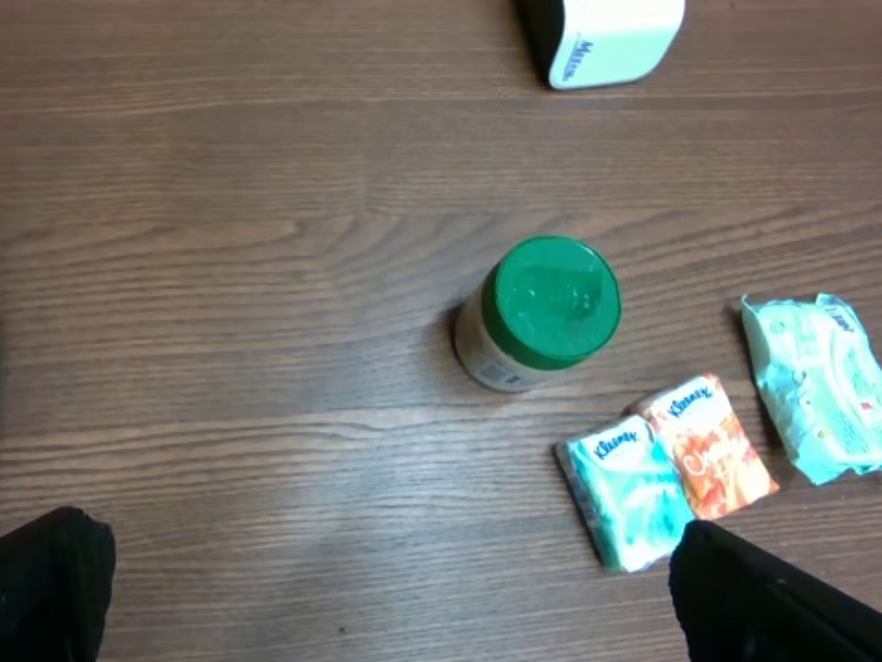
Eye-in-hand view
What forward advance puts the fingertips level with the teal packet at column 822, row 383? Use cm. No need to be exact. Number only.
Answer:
24
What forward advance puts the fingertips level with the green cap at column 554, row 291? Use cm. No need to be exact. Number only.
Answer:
20
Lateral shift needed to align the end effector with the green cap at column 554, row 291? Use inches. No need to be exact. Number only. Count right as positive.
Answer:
3
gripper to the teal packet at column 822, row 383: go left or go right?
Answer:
right
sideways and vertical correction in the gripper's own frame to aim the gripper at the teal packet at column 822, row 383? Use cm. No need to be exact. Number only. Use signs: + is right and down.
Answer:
27, 12
